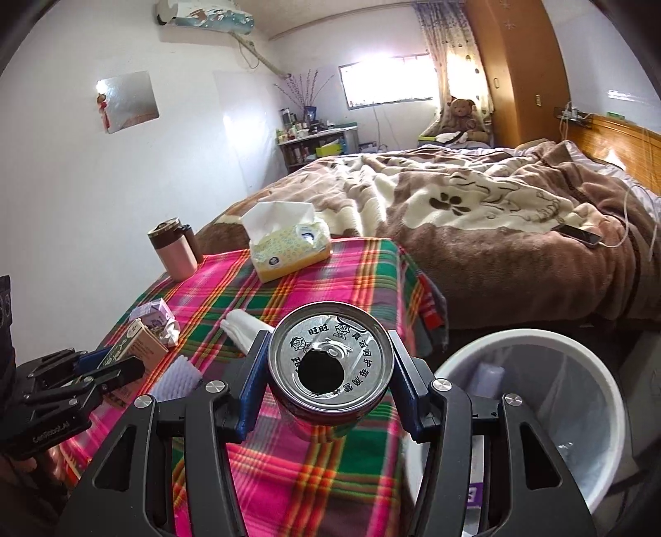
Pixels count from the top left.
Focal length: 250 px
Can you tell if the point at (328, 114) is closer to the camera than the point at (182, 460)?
No
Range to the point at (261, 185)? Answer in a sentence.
In camera coordinates, the point at (261, 185) has a depth of 7.1 feet.
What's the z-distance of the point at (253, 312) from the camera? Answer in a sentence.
The distance between the camera and the point at (253, 312) comes out to 1.2 feet.
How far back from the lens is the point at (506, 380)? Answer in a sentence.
The point at (506, 380) lies at roughly 0.8 feet from the camera.
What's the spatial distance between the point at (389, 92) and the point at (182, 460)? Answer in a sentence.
Measured in 3D, the distance from the point at (389, 92) to the point at (182, 460) is 9.5 feet.
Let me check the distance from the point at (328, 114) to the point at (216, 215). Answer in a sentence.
The point at (328, 114) and the point at (216, 215) sit about 5.6 feet from each other.
